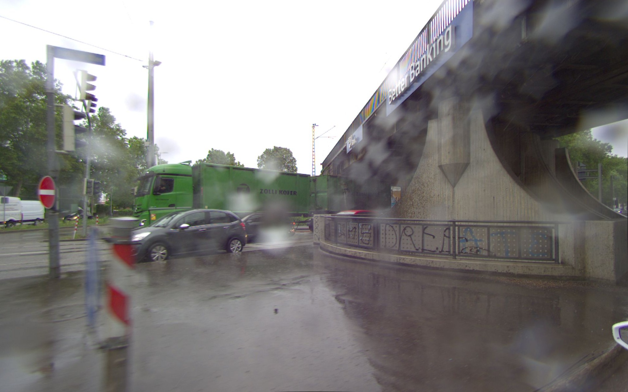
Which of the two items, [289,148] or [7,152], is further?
[289,148]

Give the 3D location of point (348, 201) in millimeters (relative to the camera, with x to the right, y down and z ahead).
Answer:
(2346, 228, 23265)

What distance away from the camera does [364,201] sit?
24377 mm

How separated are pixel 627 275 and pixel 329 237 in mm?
6638

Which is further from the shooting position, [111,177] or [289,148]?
[289,148]

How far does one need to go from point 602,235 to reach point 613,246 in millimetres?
665

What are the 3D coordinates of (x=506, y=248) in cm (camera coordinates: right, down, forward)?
(378, 95, 641)

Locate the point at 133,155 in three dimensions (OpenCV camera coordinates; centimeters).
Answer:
(-3688, -830, 6508)

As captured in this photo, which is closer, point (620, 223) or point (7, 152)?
point (620, 223)

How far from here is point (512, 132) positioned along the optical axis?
12994mm

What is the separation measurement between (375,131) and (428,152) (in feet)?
29.2

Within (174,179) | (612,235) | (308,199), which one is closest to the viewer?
(612,235)

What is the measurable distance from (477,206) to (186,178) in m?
12.9

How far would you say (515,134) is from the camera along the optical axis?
1295 cm

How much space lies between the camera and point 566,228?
6056 mm

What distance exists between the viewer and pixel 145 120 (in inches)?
787

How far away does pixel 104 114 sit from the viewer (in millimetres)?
51852

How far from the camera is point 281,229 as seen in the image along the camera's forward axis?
16255 millimetres

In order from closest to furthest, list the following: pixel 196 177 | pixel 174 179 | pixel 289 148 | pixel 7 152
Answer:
1. pixel 174 179
2. pixel 196 177
3. pixel 7 152
4. pixel 289 148

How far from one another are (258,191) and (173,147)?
200 inches

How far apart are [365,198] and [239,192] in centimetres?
1045

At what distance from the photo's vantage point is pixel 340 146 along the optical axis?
25.9m

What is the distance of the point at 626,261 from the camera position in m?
6.93
